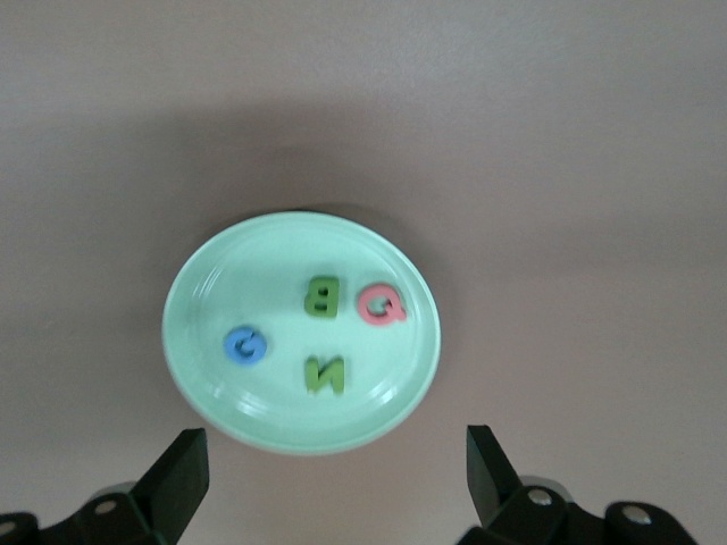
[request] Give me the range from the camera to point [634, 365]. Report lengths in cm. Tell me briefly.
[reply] Point [634, 365] has a depth from the camera of 35.9 centimeters.
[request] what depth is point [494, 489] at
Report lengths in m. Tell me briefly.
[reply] The camera is separated from point [494, 489] by 0.114 meters.
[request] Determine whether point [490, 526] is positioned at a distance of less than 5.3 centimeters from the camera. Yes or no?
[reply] no
